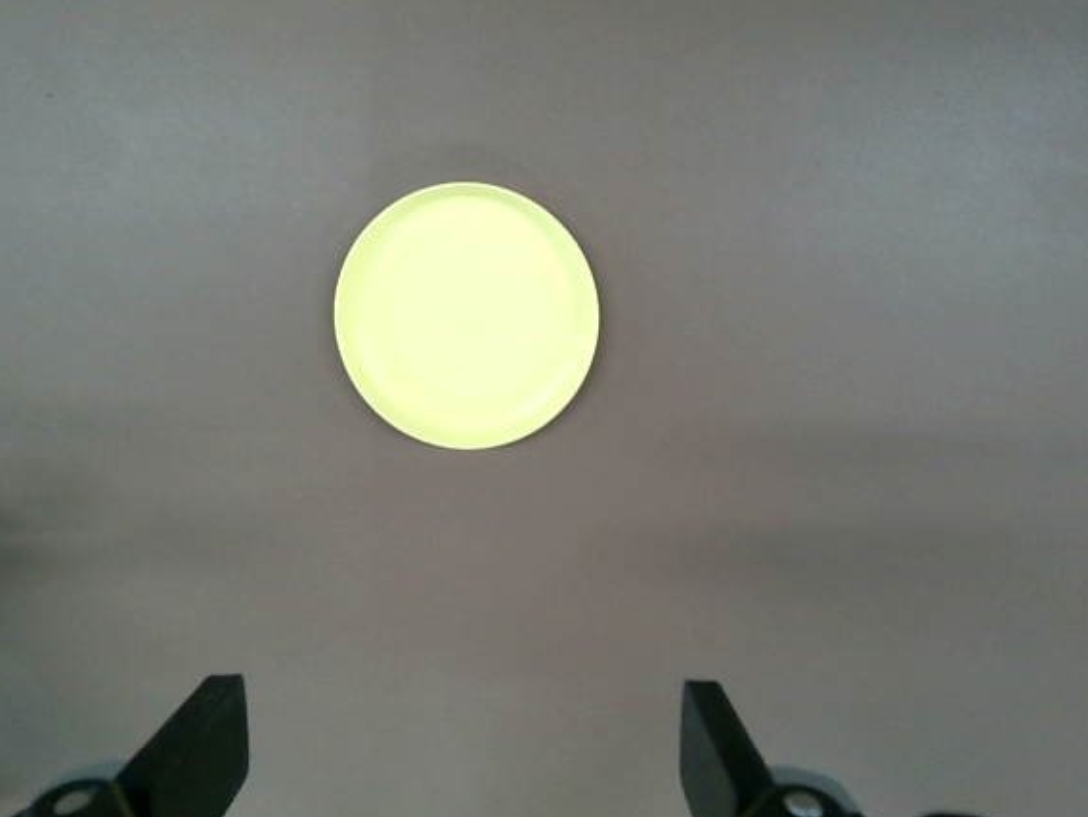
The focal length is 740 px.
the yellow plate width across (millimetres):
183
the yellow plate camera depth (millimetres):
523
